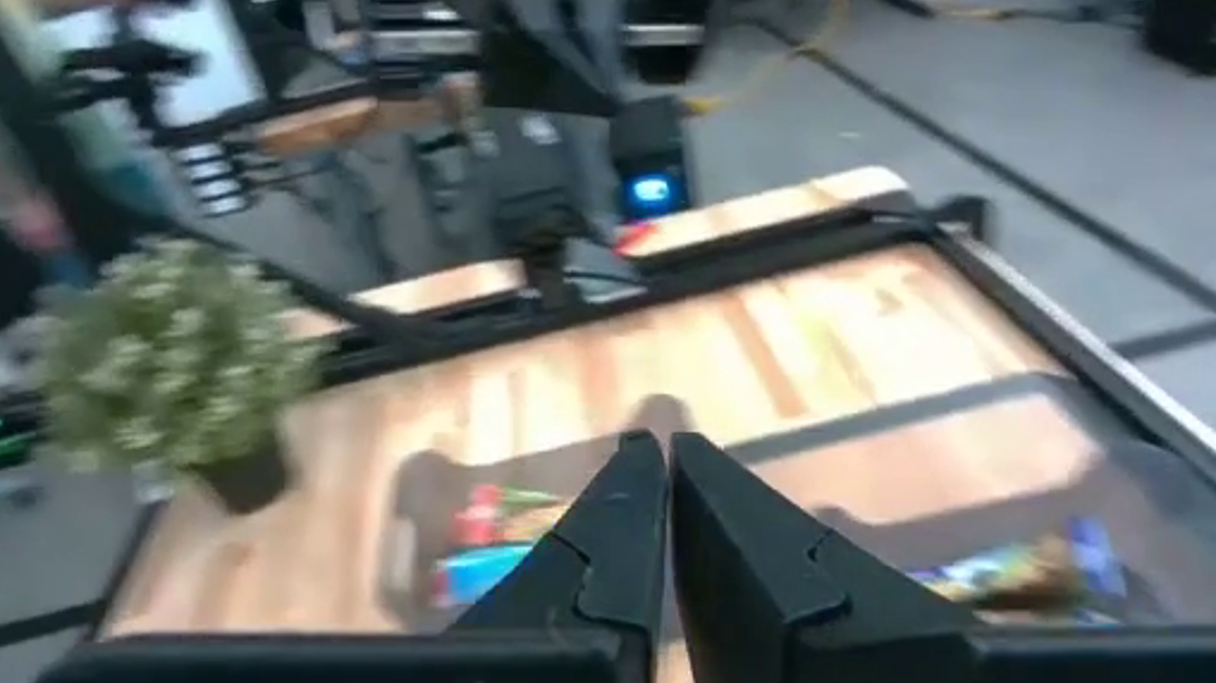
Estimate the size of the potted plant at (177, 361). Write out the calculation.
True size: about 15.9 cm
Edges: (148, 467), (210, 249)
Size in pixels = sqrt((210 - 148)^2 + (467 - 249)^2) = 227 px
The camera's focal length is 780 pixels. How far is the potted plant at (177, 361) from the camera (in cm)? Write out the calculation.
Depth = focal length * true size / size in pixels = 780 * 15.9 / 227 = 54.6 cm
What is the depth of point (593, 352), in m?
0.720
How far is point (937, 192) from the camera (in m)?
2.651
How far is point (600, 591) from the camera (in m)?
0.064
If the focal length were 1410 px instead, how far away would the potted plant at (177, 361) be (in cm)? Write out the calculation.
Depth = focal length * true size / size in pixels = 1410 * 15.9 / 227 = 98.8 cm
